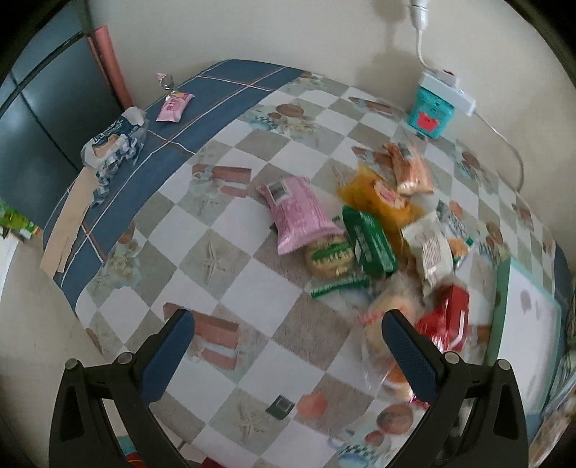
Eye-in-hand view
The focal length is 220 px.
Input: For the surface at (430,255) and the surface at (249,63), whose distance to the camera is larger?
Output: the surface at (249,63)
Input: Camera-to-surface at (144,354) range?
Output: 2.5 inches
Input: By how much does the camera's distance to the surface at (146,86) exceed its distance to the surface at (164,263)?
Output: 20.2 inches
Input: Depth to the surface at (440,166), please.
Output: 11.9 inches
